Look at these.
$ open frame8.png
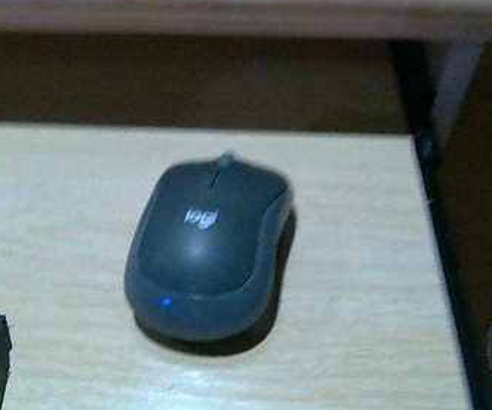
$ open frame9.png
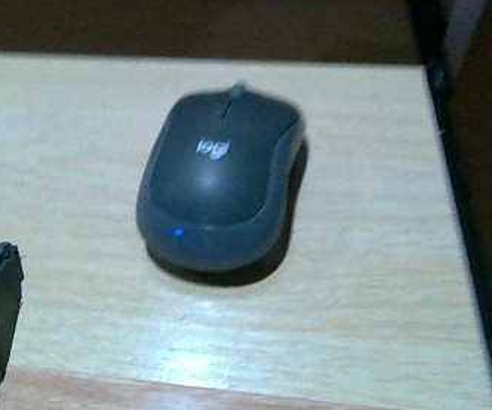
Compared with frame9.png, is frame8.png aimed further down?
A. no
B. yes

A

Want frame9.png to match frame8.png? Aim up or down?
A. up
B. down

A

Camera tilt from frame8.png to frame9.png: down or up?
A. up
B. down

B

